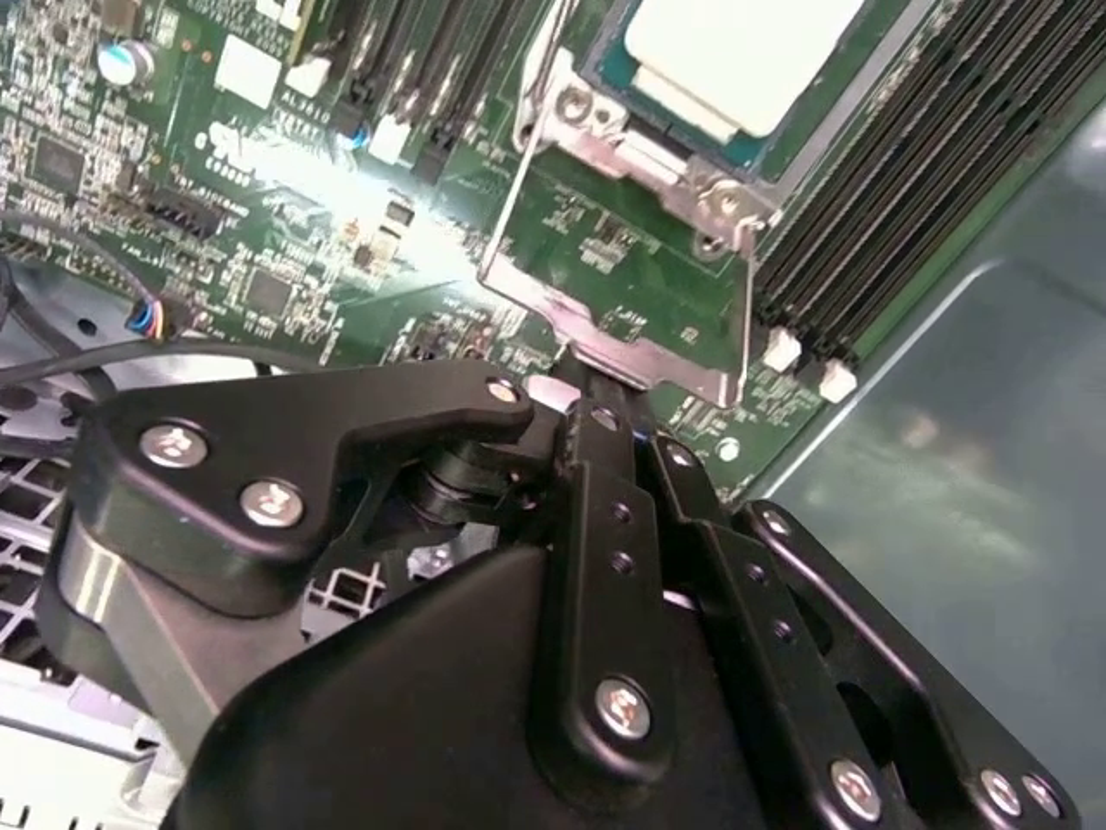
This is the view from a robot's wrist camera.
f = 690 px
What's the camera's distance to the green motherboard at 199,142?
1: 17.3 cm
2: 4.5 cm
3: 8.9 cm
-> 1: 17.3 cm
